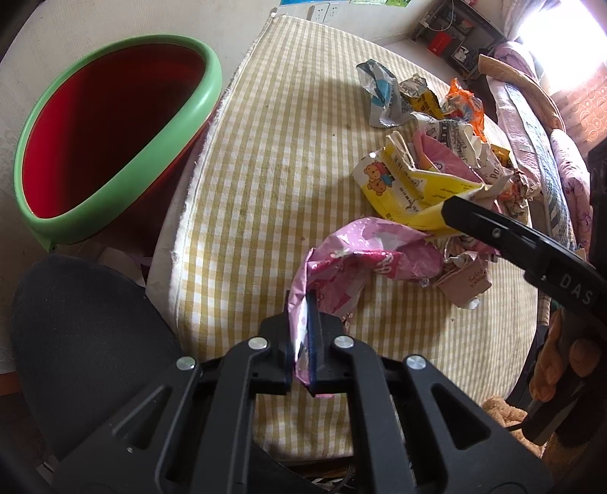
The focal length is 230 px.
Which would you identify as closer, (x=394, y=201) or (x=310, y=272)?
(x=310, y=272)

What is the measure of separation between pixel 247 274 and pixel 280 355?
8.0cm

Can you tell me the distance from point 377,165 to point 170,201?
6.11 inches

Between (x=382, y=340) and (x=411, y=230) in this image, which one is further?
(x=382, y=340)

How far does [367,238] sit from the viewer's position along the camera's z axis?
130 mm

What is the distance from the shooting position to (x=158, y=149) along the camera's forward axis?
11.7 centimetres

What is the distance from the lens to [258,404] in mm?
121

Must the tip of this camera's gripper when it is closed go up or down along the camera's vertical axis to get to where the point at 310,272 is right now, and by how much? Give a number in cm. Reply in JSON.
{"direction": "up", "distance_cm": 1.9}

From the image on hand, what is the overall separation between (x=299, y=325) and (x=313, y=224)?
0.091 metres

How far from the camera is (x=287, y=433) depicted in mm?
121

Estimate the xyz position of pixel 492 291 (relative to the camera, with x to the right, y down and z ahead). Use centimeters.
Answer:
(22.7, 6.2, 20.5)

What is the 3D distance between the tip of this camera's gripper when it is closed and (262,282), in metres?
0.031

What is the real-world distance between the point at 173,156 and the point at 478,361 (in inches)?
13.38

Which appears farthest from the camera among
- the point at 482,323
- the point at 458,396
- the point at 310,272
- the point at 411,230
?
the point at 482,323

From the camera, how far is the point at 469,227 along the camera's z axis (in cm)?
10.5

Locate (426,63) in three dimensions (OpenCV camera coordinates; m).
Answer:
(0.981, -1.381, 1.257)

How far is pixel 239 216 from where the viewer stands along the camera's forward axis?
15.5cm

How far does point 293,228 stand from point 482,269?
0.533ft

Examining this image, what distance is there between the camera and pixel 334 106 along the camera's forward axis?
20.4 centimetres

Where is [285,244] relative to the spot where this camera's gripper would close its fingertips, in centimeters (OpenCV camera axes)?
(-1.1, -3.1, 2.8)

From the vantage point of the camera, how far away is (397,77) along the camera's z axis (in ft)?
0.851

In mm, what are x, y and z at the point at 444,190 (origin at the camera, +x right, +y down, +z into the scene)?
(96, -33, 134)

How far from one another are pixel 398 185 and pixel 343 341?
0.122 metres

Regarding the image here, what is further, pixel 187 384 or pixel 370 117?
pixel 370 117

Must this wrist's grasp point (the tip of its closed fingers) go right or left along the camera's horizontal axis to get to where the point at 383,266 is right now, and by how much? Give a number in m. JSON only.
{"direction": "right", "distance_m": 0.045}

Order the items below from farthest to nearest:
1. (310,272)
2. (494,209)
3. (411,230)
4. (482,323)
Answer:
1. (482,323)
2. (494,209)
3. (411,230)
4. (310,272)

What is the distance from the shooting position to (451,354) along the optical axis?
6.72 inches
